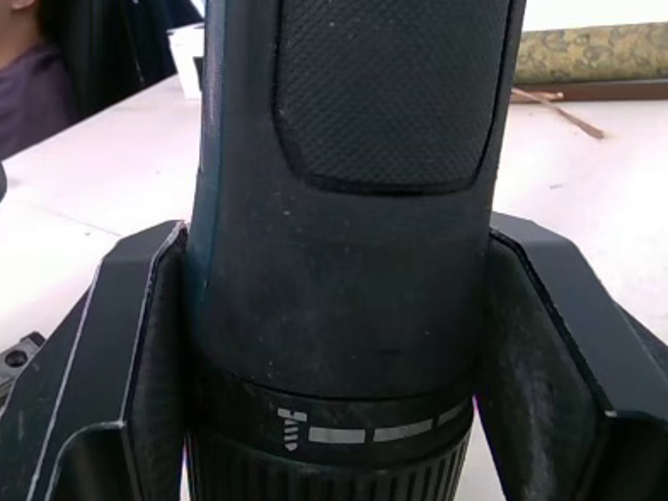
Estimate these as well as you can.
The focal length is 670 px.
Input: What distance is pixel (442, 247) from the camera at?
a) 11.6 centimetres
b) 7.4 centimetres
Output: b) 7.4 centimetres
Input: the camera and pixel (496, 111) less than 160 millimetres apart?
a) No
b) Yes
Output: b) Yes
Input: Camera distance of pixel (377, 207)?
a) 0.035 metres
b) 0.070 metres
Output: b) 0.070 metres
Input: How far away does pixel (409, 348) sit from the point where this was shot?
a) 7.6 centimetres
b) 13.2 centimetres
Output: a) 7.6 centimetres
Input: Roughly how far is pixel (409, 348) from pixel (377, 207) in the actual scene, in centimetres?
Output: 1.7 centimetres.
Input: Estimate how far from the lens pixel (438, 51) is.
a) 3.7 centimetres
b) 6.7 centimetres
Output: b) 6.7 centimetres
